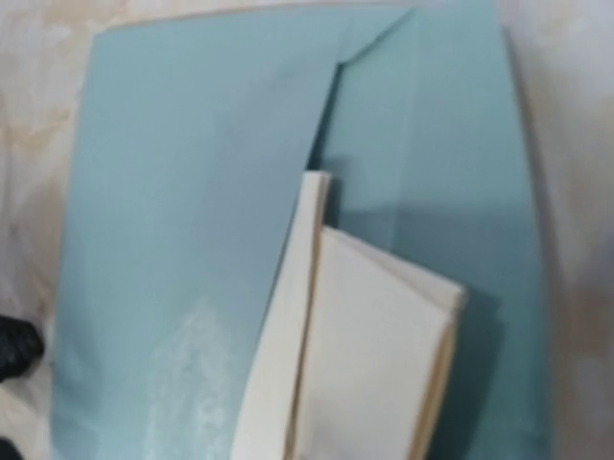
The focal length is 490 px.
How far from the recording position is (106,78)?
150mm

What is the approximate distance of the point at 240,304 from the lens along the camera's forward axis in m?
0.119

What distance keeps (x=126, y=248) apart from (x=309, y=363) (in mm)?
66

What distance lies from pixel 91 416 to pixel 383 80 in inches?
5.22

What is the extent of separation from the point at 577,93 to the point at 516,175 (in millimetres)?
21

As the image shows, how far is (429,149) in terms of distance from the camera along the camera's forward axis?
0.335ft

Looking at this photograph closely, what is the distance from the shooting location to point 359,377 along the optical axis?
3.96 inches

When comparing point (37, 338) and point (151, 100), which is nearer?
point (151, 100)

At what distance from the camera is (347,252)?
0.104m

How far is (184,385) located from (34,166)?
0.105 metres

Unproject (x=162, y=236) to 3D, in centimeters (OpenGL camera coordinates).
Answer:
(-3.8, -0.2, -13.1)

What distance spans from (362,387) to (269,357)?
0.077 feet

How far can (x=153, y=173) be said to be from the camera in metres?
0.134

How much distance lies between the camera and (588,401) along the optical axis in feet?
0.284

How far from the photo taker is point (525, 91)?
0.094m

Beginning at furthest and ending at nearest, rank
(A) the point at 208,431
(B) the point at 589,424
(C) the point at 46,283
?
(C) the point at 46,283
(A) the point at 208,431
(B) the point at 589,424

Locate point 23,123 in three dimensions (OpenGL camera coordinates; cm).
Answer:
(-11.0, 4.2, -17.5)

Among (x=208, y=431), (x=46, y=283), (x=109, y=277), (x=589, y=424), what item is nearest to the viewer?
(x=589, y=424)

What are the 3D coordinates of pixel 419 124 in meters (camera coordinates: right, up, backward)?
(0.025, 0.023, -0.103)

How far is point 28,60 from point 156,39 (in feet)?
0.254

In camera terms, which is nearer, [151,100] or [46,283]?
[151,100]

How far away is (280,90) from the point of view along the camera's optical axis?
116 mm

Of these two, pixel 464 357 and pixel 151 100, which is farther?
pixel 151 100
